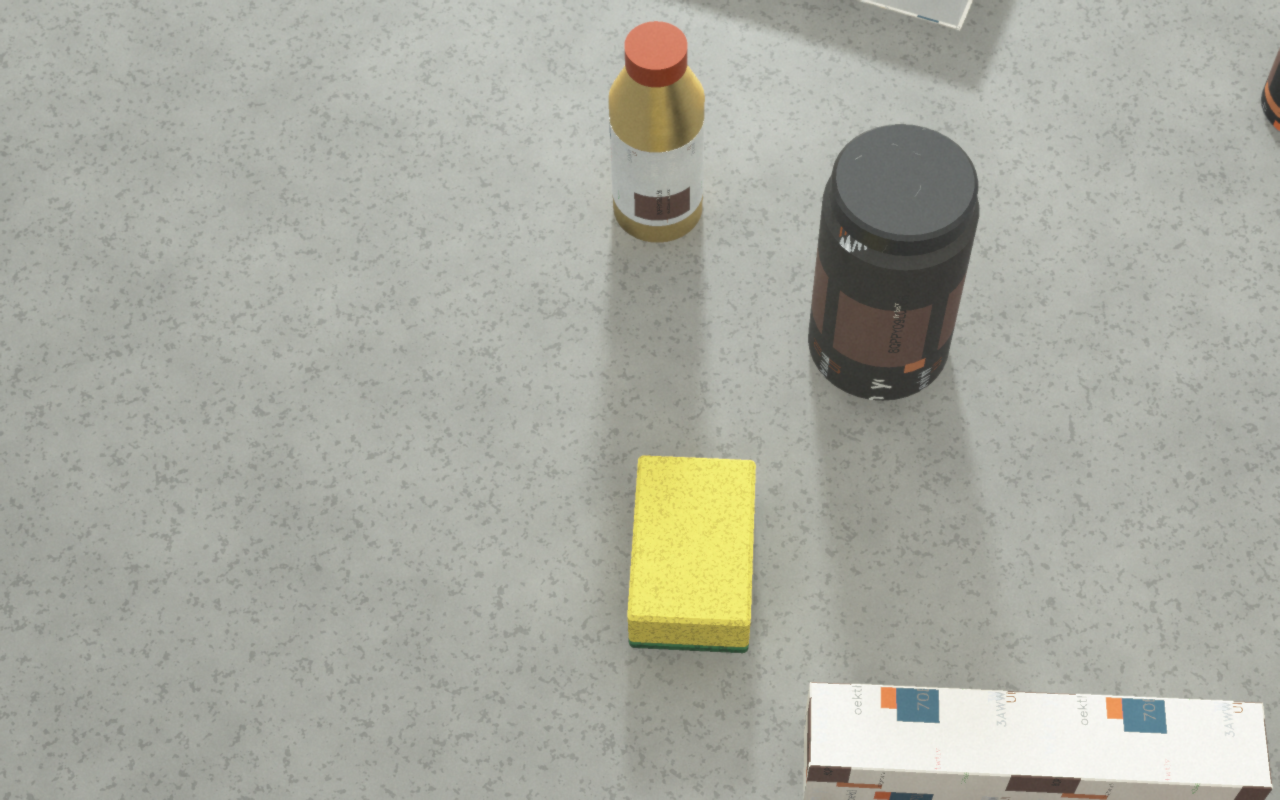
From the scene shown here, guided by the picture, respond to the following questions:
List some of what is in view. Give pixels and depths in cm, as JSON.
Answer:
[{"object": "box", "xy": [1028, 746], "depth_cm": 84.0}, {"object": "bottle", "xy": [657, 136], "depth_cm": 95.6}]

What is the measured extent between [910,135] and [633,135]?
0.144m

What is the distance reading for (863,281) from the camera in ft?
2.927

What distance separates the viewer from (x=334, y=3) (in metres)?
1.120

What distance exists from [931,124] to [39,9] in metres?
0.507

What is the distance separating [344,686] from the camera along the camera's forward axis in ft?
2.974

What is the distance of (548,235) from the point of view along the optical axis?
1.035 m

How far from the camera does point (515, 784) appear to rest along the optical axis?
2.891 feet

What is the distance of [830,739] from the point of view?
843mm

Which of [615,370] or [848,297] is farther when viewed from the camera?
[615,370]

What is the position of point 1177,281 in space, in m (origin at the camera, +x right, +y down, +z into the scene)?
(0.276, -0.061, 1.014)

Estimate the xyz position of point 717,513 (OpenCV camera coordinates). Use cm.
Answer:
(3.6, 5.2, 91.2)

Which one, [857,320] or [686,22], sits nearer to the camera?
[857,320]

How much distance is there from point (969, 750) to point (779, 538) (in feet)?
0.496

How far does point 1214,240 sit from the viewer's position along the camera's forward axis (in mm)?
1027

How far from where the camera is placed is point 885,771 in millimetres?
837

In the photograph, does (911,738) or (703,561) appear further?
(703,561)

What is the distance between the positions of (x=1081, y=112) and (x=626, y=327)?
282mm
